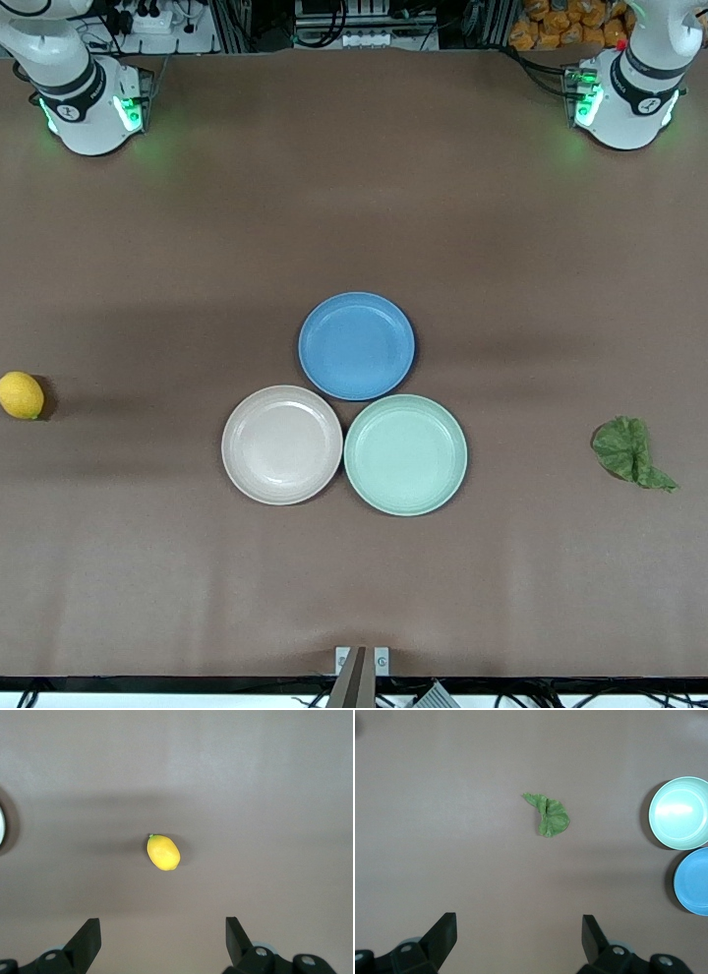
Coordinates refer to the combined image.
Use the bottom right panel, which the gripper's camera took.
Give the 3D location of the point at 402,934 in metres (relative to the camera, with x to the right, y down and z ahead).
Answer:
(-0.390, 0.271, 0.633)

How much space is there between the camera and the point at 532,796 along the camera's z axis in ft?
1.95

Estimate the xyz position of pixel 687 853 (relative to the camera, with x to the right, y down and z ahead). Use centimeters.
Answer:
(43.8, 2.7, 60.3)

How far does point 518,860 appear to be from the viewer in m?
0.61

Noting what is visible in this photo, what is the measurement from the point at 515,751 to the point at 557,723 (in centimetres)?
13.7

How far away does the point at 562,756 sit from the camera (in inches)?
23.07

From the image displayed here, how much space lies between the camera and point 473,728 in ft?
1.91

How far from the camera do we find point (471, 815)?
602mm

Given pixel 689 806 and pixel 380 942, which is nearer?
pixel 689 806

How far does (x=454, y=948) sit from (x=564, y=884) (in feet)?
1.25

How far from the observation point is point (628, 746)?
58.2cm

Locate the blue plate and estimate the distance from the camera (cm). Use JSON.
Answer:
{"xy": [692, 881], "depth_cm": 60.0}

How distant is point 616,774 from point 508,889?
1.458ft

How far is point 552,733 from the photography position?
0.58 m

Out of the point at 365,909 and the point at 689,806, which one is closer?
the point at 689,806

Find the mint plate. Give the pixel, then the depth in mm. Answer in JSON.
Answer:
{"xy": [680, 813], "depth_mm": 582}

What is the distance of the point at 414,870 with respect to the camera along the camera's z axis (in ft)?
2.02

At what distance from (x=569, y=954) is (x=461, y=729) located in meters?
0.71

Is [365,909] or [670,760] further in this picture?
[365,909]
